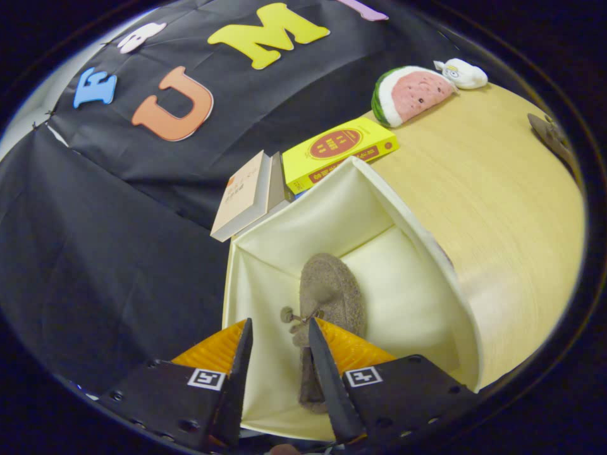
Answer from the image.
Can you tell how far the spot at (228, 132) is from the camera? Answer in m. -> 0.654 metres
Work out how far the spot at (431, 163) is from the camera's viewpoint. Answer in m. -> 0.331 metres
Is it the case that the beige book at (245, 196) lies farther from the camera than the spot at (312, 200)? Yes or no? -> yes
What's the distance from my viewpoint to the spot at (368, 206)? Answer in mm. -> 240 millimetres
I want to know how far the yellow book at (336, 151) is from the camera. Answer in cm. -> 42.3 centimetres
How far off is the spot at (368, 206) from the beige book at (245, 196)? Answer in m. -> 0.318 metres
